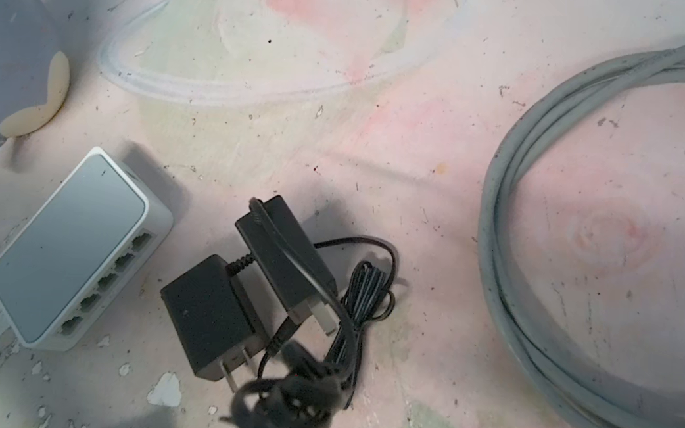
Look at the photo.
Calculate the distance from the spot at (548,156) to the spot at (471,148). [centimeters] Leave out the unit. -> 4.0
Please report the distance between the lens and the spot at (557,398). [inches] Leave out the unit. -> 6.9
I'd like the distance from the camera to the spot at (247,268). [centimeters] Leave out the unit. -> 25.7
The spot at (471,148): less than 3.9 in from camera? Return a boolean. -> False
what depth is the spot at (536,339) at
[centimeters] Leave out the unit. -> 18.7
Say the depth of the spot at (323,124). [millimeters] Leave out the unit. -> 277
